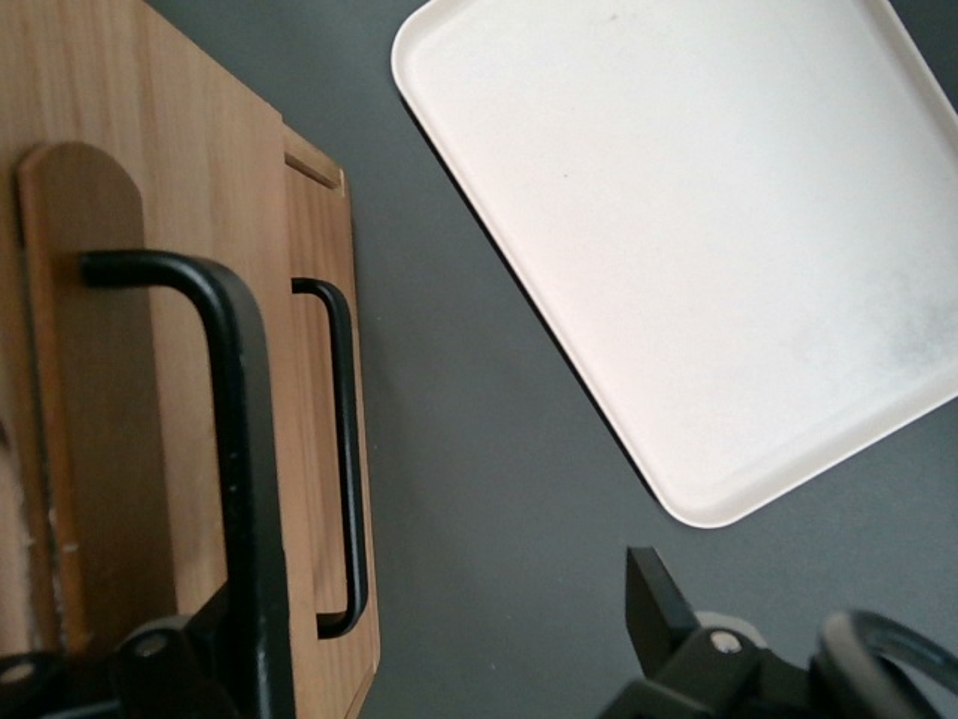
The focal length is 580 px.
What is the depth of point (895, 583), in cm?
37.5
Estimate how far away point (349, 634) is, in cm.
34.1
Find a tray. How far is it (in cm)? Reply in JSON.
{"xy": [713, 183], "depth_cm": 36.0}
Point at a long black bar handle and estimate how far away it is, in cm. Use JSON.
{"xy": [258, 614], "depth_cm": 12.0}
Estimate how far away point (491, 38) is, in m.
0.363
